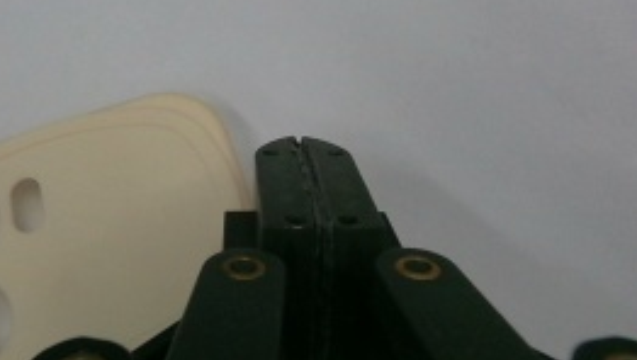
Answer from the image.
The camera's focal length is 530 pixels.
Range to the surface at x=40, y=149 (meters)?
Around 0.106 m.
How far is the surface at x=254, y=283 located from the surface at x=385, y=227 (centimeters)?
Around 2.3 cm.
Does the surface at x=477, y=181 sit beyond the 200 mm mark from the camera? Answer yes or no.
No.
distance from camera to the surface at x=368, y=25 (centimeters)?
Around 14.6 cm.
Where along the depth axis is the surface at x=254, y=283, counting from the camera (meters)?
Around 0.068 m.
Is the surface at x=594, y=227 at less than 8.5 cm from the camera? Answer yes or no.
No.
